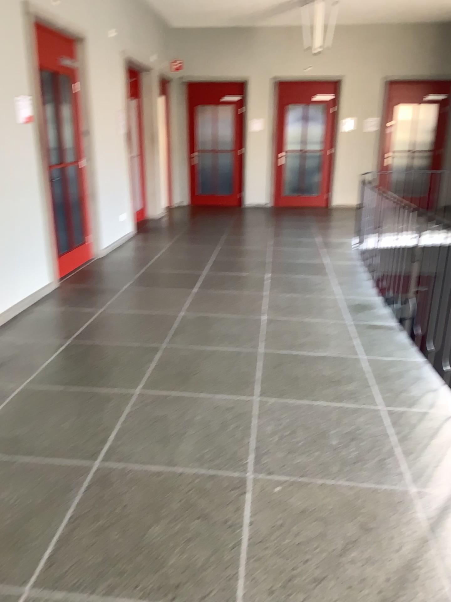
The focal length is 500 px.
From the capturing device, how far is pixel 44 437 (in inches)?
97.3

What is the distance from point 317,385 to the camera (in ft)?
9.96

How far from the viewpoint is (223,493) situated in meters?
2.10

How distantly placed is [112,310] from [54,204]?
1.42 m

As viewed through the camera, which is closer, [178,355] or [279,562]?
[279,562]

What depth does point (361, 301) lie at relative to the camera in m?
4.61

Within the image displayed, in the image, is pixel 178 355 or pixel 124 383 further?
pixel 178 355

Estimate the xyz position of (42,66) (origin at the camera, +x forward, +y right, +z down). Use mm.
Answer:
(4684, -1719, -2176)

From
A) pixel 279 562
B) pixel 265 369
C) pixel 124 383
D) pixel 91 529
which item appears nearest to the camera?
pixel 279 562

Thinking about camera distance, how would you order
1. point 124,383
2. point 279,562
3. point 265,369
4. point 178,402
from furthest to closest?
point 265,369
point 124,383
point 178,402
point 279,562

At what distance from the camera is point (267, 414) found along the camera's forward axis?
2715 millimetres

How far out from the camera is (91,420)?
2617mm

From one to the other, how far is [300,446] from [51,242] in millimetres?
3392

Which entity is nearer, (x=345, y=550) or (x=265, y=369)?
(x=345, y=550)

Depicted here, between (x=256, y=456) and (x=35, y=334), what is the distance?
2148mm

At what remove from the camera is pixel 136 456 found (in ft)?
7.66

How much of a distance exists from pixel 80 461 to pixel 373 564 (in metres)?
1.31

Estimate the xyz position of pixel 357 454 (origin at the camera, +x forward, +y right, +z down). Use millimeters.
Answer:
(2385, 621, 734)

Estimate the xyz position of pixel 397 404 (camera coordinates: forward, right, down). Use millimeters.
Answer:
(2840, 965, 595)

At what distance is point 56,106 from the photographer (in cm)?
495

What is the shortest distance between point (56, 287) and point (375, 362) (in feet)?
9.92

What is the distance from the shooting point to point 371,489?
2148 millimetres

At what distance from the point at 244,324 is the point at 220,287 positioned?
960 millimetres
